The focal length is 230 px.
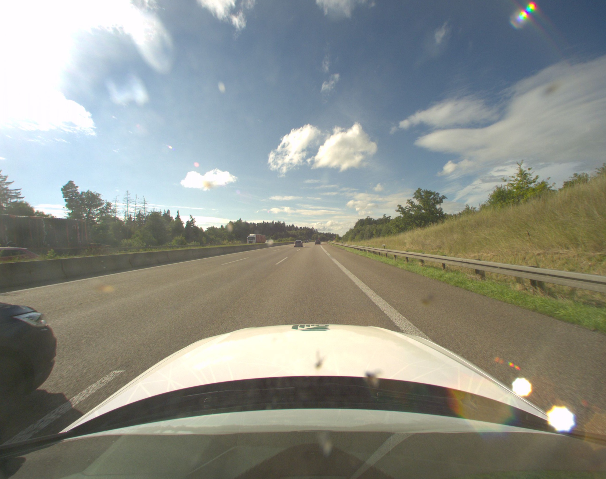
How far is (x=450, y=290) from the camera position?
6412 millimetres

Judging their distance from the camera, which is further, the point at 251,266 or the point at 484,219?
the point at 484,219

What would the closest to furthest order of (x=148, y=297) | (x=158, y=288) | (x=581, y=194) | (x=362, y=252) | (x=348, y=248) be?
(x=148, y=297)
(x=158, y=288)
(x=581, y=194)
(x=362, y=252)
(x=348, y=248)

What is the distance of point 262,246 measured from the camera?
155 feet

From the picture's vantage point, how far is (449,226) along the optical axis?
17291 millimetres

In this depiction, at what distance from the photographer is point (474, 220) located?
1543 cm

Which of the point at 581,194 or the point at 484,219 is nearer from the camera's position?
the point at 581,194

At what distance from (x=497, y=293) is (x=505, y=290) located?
0.18 m

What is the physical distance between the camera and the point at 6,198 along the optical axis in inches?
2535

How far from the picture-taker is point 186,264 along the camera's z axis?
47.3ft

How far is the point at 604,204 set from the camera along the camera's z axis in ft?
26.6

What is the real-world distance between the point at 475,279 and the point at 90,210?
101m

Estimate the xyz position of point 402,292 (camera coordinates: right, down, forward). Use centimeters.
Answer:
(265, 150, 634)

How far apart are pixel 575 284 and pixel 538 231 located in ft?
19.3

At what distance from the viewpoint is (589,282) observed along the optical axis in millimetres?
4347

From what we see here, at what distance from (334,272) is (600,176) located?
1262 centimetres

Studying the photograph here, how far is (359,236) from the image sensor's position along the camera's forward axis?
65.2 meters

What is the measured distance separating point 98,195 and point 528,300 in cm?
10287

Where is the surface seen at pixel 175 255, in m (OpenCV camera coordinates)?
(-10.39, 1.33, 17.87)

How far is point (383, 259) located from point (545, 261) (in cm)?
790

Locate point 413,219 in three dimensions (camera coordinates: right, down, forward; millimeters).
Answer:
(27794, -4947, 59195)

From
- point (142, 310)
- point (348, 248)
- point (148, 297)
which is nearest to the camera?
point (142, 310)

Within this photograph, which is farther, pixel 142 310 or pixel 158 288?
pixel 158 288
